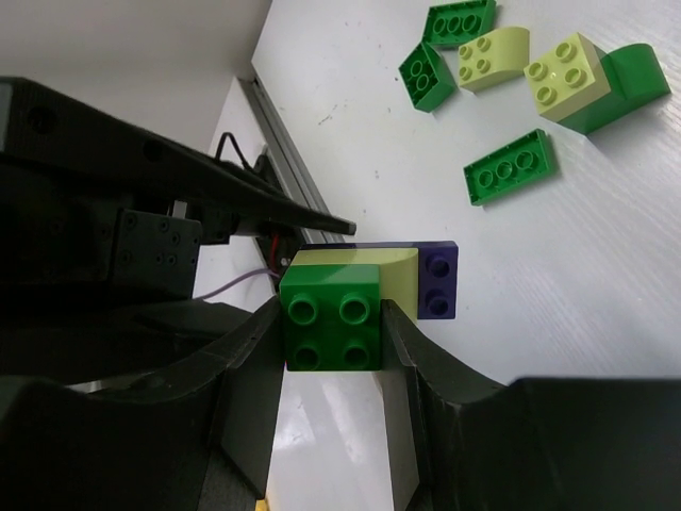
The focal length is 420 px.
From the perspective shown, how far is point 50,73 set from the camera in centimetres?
60.4

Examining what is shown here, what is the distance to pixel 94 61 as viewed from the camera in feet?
2.01

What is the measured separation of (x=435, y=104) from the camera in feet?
1.16

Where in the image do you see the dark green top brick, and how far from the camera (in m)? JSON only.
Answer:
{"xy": [331, 330], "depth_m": 0.132}

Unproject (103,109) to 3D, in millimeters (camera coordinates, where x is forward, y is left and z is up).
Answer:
(672, 400, 233)

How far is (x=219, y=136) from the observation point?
0.77 metres

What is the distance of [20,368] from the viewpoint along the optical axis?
0.401 ft

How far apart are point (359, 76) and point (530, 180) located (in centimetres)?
24.9

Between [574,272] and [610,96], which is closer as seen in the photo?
[610,96]

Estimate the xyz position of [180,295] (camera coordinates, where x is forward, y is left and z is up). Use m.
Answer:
(0.177, 0.072, -0.018)

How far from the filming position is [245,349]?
0.306 ft

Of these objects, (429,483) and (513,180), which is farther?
(513,180)

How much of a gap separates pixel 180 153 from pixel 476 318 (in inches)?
9.99

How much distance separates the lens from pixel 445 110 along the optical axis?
1.163 feet

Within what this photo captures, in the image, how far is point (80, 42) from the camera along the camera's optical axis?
1.932ft

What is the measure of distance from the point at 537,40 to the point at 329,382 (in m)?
0.38

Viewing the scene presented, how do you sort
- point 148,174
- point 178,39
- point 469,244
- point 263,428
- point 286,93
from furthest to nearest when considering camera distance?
1. point 178,39
2. point 286,93
3. point 469,244
4. point 148,174
5. point 263,428
